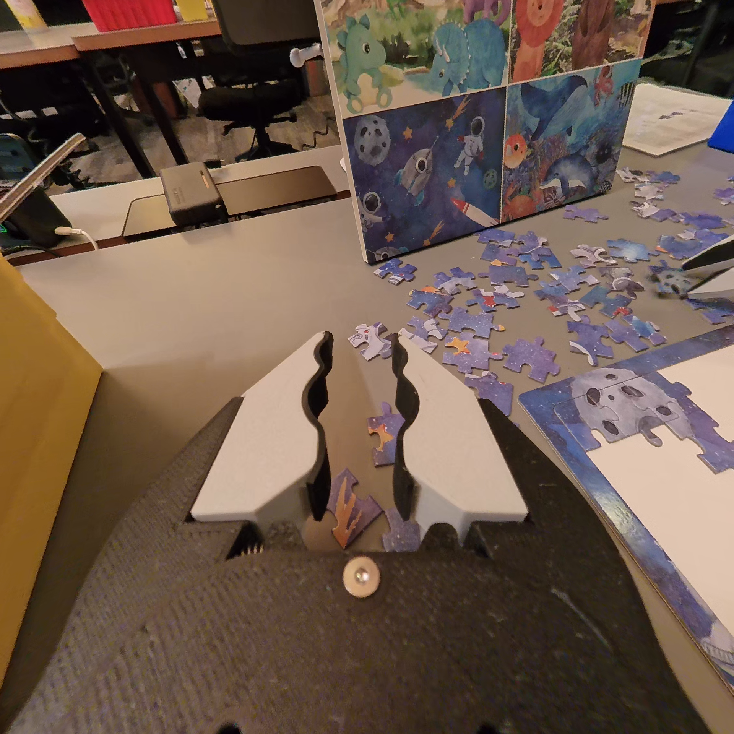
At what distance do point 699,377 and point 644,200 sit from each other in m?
0.247

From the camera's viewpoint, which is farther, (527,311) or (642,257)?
(642,257)

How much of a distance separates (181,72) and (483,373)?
1673 mm

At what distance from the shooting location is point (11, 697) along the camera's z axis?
12.8 centimetres

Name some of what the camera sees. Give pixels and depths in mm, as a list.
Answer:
- upright picture box [476, 119]: 264 mm
- puzzle board [556, 401]: 197 mm
- paper sheet [675, 119]: 466 mm

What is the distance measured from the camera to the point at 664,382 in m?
0.200

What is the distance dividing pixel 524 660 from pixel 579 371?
8.39 inches

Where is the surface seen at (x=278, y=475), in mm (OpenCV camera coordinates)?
(-20, 25, 71)

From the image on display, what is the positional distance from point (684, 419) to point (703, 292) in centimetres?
11.6

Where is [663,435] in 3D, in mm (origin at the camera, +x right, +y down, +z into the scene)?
(173, 40, 179)

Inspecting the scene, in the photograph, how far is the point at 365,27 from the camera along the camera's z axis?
8.27 inches

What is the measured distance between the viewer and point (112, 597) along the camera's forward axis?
0.166ft

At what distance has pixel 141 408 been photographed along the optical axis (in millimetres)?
211

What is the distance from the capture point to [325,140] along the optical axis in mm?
2453

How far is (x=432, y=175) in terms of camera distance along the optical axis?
273mm

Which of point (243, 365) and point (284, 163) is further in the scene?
point (284, 163)

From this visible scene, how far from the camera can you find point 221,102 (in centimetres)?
160.1
